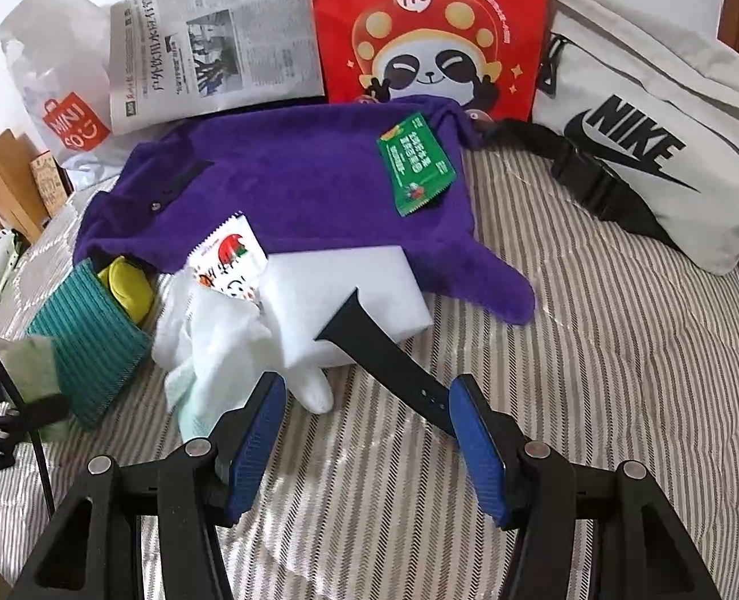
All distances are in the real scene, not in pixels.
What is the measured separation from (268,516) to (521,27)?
43.1cm

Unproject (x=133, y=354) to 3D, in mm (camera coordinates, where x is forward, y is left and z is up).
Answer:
(204, 166, -40)

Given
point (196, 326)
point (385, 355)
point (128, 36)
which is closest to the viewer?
point (196, 326)

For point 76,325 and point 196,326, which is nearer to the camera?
point 196,326

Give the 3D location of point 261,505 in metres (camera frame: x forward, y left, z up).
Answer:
(0.160, 0.058, -0.111)

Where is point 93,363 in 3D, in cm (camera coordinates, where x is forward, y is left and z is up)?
(19.0, 19.7, -4.7)

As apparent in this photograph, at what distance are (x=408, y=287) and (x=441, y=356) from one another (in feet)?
0.156

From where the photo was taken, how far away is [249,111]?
358 millimetres

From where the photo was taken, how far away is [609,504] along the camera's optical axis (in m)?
0.058

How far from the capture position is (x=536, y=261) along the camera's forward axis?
0.784 ft

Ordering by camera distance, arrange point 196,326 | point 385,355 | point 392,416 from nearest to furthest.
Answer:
point 196,326
point 385,355
point 392,416

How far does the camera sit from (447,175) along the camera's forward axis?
25.0 cm

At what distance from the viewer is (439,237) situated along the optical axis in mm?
208

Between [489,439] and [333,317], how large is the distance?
95 millimetres

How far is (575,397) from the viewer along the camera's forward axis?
177mm

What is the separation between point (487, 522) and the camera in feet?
0.480

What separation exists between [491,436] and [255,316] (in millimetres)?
113

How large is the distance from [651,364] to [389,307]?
0.619 ft

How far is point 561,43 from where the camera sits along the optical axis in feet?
0.755

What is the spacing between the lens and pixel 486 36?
9.89 inches

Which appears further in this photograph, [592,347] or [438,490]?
[592,347]

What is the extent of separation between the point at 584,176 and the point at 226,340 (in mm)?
307
